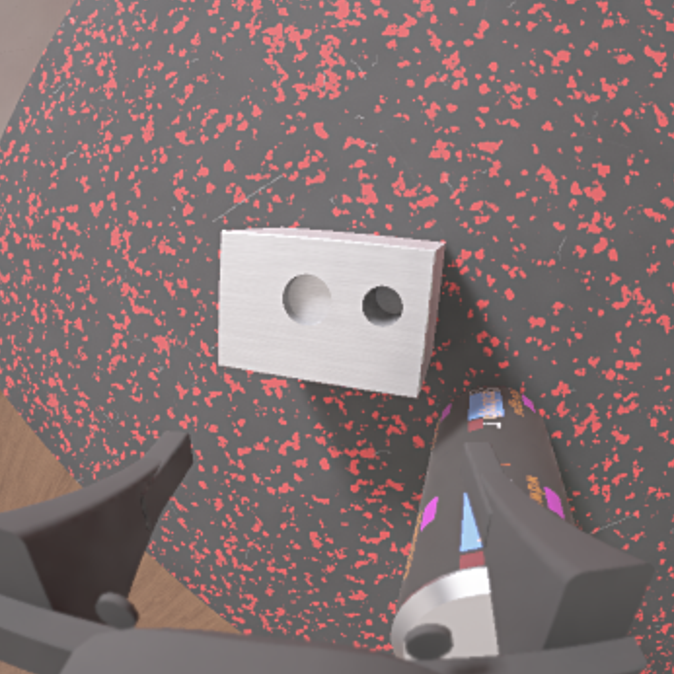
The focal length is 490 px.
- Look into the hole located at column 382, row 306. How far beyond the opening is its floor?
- 25 millimeters.
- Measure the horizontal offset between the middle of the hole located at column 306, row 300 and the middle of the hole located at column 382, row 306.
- 26 millimeters.
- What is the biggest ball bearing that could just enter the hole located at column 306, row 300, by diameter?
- 18 millimeters.
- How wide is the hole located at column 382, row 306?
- 14 millimeters.
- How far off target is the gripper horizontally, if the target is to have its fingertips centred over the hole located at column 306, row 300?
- 35 millimeters.
